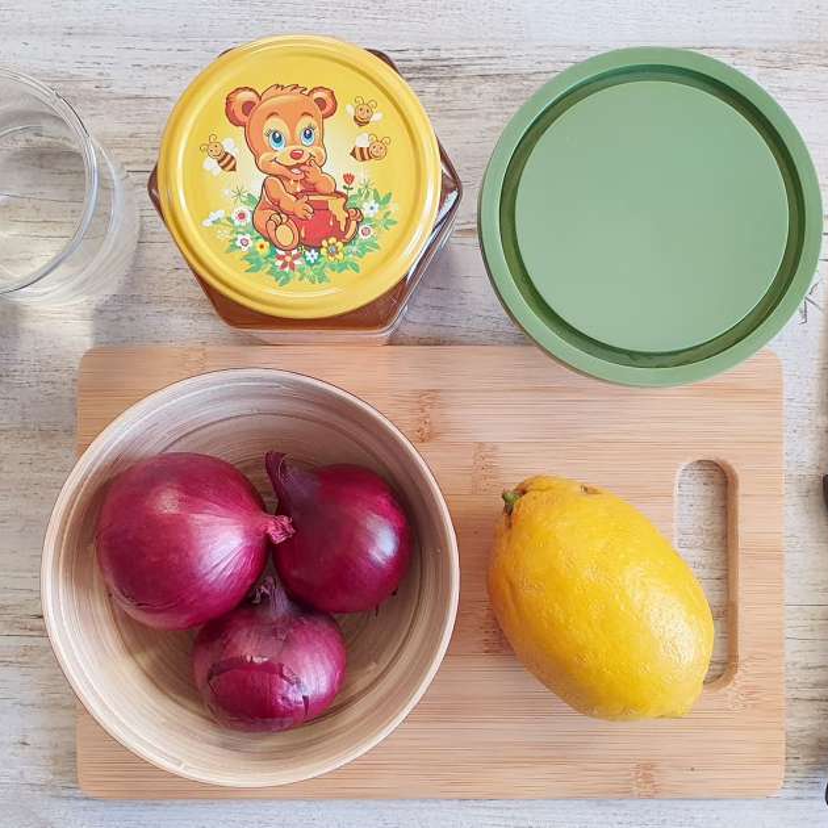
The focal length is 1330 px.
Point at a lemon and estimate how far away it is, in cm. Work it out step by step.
Location: (599, 603)
Opposite edges: (511, 490), (685, 713)
Size in pixels = √((685 − 511)² + (713 − 490)²) = 283 px
Real size ≈ 8.9 cm
Distance from the camera = focal length × real size / size in pixels = 1330 × 8.9 / 283 = 41.8 cm
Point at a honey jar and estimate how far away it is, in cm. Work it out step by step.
Location: (305, 189)
Opposite edges: (241, 47), (373, 339)
Size in pixels = √((373 − 241)² + (339 − 47)²) = 320 px
Real size ≈ 10.1 cm
Distance from the camera = focal length × real size / size in pixels = 1330 × 10.1 / 320 = 42.0 cm
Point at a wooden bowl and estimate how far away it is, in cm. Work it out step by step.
Location: (159, 660)
Opposite edges: (168, 769), (330, 387)
Size in pixels = √((330 − 168)² + (769 − 387)²) = 415 px
Real size ≈ 13.7 cm
Distance from the camera = focal length × real size / size in pixels = 1330 × 13.7 / 415 = 43.9 cm
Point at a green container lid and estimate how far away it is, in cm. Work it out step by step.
Location: (649, 217)
Opposite edges: (485, 179), (818, 258)
Size in pixels = √((818 − 485)² + (258 − 179)²) = 342 px
Real size ≈ 10.9 cm
Distance from the camera = focal length × real size / size in pixels = 1330 × 10.9 / 342 = 42.4 cm
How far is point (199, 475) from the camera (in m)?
0.421
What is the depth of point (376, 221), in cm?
42.0
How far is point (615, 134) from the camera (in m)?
0.426
